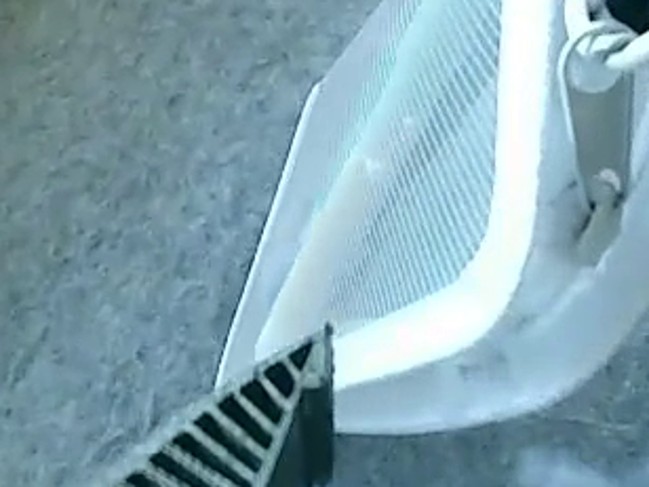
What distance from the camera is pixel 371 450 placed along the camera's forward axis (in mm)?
280

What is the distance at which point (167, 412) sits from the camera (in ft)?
1.042

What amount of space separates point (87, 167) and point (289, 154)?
0.096m

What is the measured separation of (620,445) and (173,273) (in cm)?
16.7

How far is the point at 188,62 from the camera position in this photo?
0.393 meters

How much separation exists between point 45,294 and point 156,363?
2.60 inches

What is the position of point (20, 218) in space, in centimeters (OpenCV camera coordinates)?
(-12.4, -1.0, 39.4)

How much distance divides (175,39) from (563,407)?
9.12 inches

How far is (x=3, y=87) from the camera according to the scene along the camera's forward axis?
44.0 cm

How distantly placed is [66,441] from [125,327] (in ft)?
0.140

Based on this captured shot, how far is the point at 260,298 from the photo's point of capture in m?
0.317

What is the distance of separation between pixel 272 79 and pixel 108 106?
7.9 cm

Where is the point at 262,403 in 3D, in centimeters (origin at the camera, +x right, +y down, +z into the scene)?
(-0.8, 1.9, 11.7)

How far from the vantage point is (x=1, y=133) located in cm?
42.5

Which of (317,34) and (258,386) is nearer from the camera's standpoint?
(258,386)

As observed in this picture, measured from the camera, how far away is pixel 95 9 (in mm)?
437

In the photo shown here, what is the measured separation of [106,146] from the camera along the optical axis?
39.1cm

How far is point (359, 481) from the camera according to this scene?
27.8cm

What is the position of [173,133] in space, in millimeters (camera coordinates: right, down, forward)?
(-59, -43, 377)
